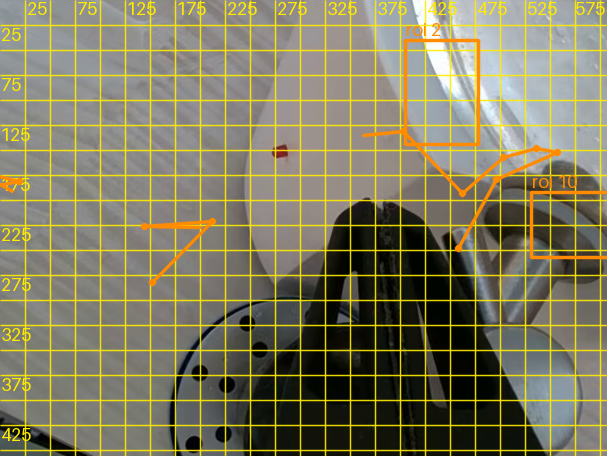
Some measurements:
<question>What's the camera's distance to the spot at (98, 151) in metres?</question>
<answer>0.35</answer>
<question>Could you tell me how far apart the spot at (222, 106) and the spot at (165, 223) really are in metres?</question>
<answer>0.08</answer>
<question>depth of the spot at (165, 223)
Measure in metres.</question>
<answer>0.35</answer>
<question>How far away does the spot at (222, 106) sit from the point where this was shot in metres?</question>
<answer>0.38</answer>
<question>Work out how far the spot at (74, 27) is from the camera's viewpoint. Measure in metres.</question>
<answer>0.37</answer>
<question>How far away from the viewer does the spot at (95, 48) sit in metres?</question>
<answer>0.37</answer>
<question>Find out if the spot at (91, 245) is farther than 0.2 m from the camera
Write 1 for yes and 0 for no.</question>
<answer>1</answer>
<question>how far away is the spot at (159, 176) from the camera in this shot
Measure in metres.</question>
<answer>0.36</answer>
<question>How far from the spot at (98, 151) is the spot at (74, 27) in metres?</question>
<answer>0.08</answer>
